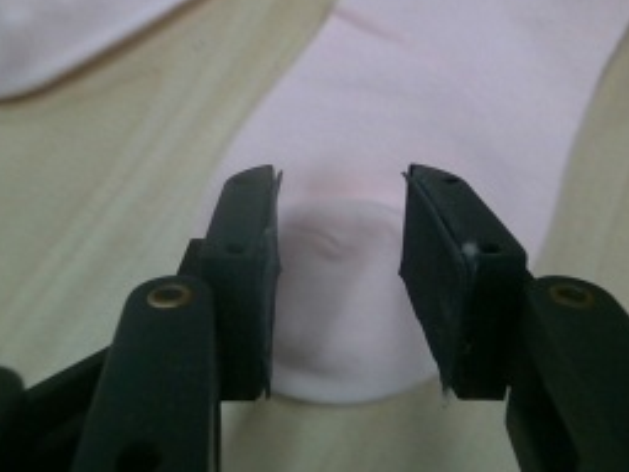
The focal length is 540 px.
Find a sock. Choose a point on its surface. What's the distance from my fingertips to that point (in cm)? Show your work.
Where the fingertips would meet: at (337, 186), depth ≈ 11.2 cm
Sock: at (443, 74), depth ≈ 16.1 cm
Forward = object depth - fingertip depth = 16.1 - 11.2 = 4.9 cm
Right of the fingertips ≈ 3.6 cm
Down from the fingertips ≈ -3.3 cm
Total distance = sqrt(forward^2 + right^2 + down^2) = sqrt(4.9^2 + 3.6^2 + (-3.3)^2) = 6.9 cm
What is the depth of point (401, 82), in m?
0.16
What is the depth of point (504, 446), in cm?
12.1
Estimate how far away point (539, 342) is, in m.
0.07
